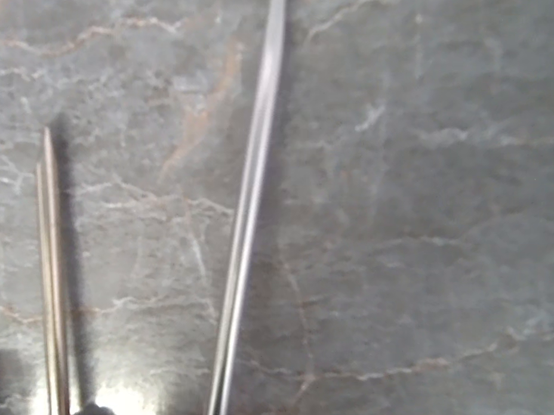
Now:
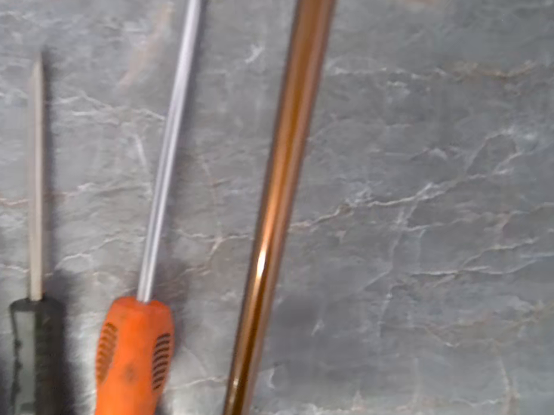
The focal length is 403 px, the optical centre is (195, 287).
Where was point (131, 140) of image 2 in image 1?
[185, 241]
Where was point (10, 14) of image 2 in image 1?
[15, 73]
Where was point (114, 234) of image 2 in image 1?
[162, 364]
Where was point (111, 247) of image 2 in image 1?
[160, 380]
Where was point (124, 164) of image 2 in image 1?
[175, 274]
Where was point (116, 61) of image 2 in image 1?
[163, 133]
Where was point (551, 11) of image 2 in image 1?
out of view
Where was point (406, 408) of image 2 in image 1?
out of view
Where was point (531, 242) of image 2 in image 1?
out of view
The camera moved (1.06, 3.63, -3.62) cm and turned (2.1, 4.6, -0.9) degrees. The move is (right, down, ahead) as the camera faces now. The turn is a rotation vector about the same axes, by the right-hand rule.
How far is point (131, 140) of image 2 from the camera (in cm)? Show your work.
Match in image 1: (185, 241)
Lens distortion: small, but non-square pixels can throw off triangulation
Estimated depth ≈ 12.5 cm
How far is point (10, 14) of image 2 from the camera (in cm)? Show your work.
Match in image 1: (15, 73)
Lens distortion: small, but non-square pixels can throw off triangulation
Estimated depth ≈ 12.2 cm
